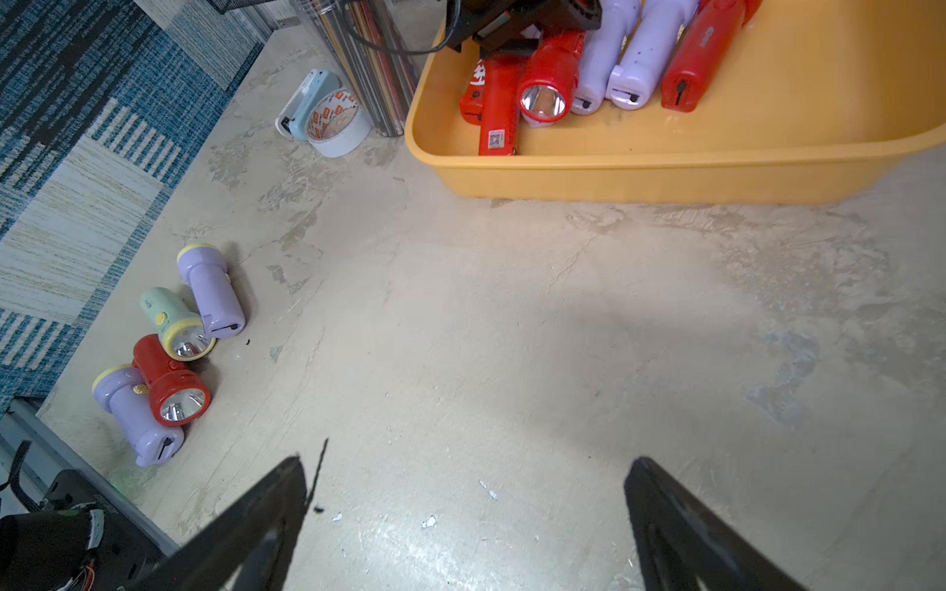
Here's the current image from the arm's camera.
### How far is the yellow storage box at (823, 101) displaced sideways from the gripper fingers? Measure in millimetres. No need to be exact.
Right: 277 mm.

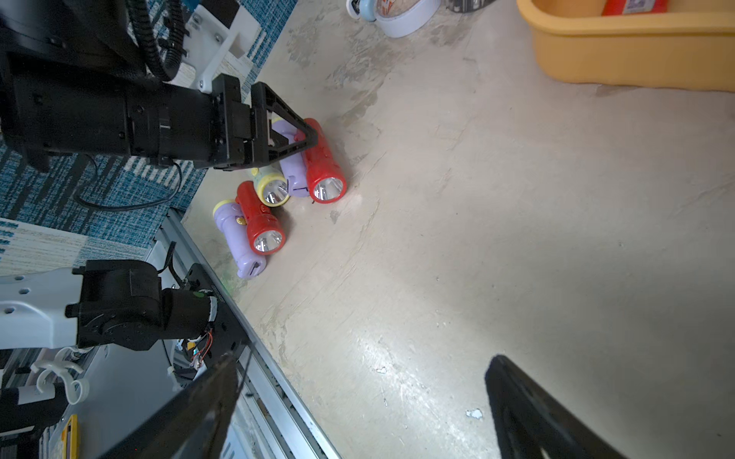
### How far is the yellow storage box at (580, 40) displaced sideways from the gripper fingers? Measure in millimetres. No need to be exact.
Right: 148 mm.

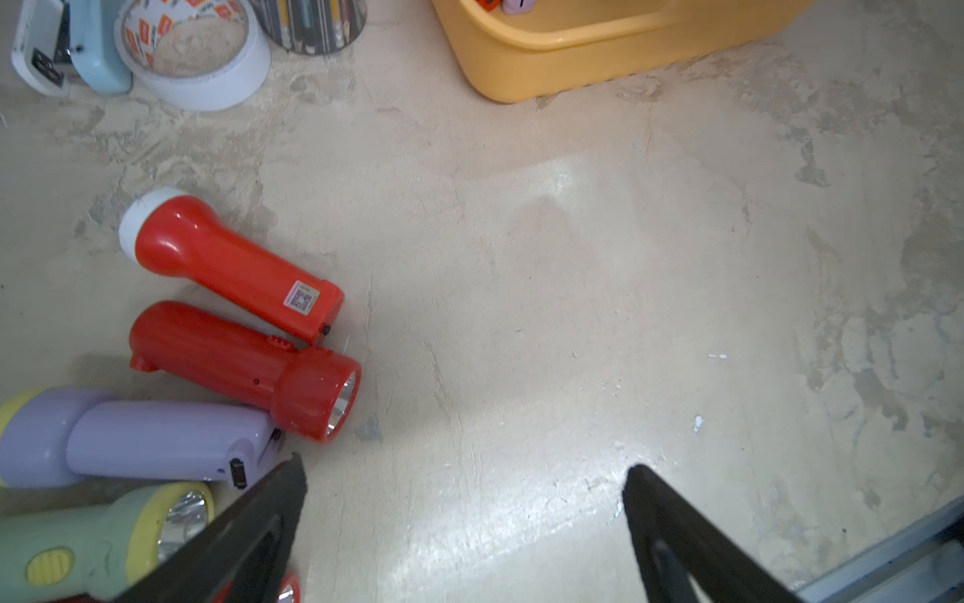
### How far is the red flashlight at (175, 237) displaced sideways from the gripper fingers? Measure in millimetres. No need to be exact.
Left: 163 mm.

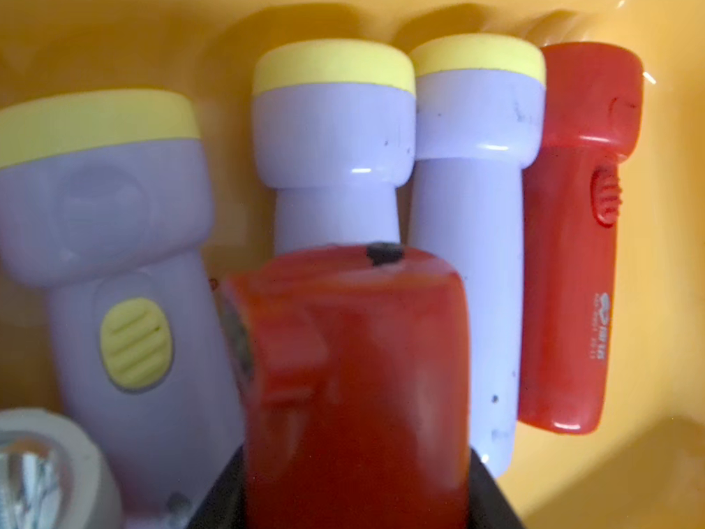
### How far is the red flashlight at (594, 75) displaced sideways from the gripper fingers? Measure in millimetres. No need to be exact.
Right: 73 mm.

